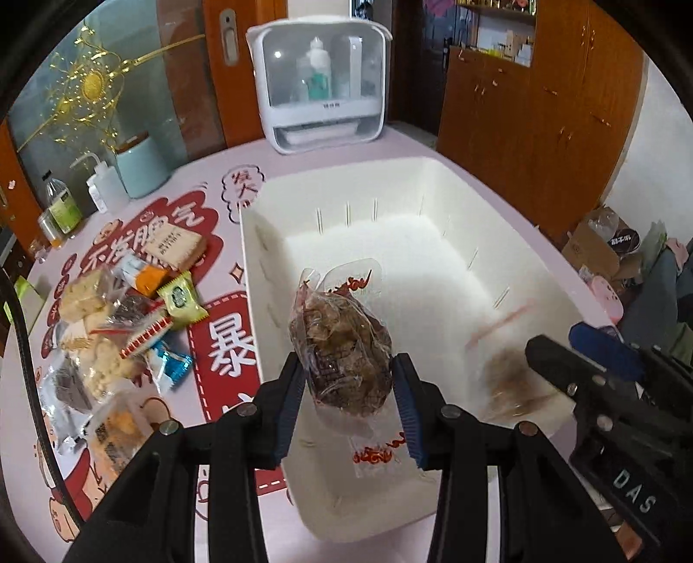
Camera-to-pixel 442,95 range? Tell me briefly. Roughly 202 centimetres from the viewpoint.
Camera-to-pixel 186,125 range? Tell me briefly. Roughly 48 centimetres from the viewpoint.
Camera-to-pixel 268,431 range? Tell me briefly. Roughly 7 centimetres from the viewpoint.
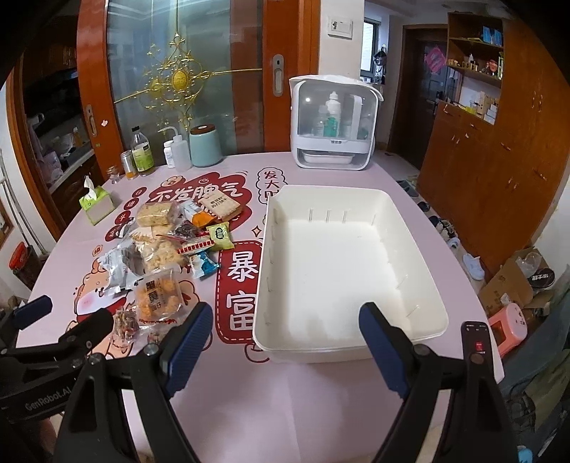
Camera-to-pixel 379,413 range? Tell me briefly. Roughly 21 centimetres from the viewpoint.
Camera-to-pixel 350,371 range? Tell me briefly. Roughly 26 centimetres from the viewpoint.
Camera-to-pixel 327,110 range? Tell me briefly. Roughly 56 centimetres from the viewpoint.
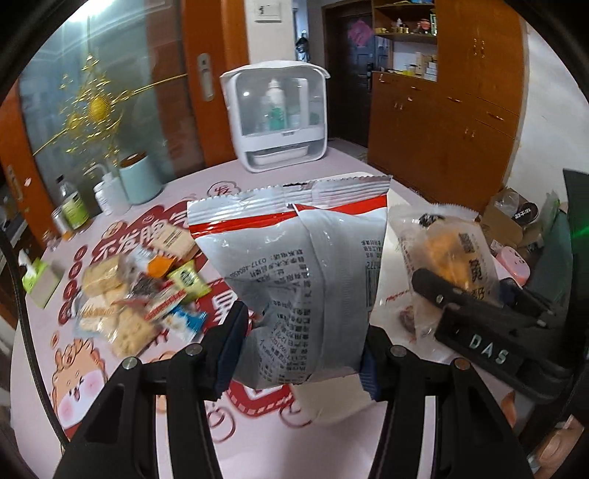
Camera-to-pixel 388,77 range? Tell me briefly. Roughly 143 centimetres from the viewpoint.
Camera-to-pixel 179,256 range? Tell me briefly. Roughly 36 centimetres from the viewpoint.
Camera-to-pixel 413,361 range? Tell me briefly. Roughly 7 centimetres from the viewpoint.
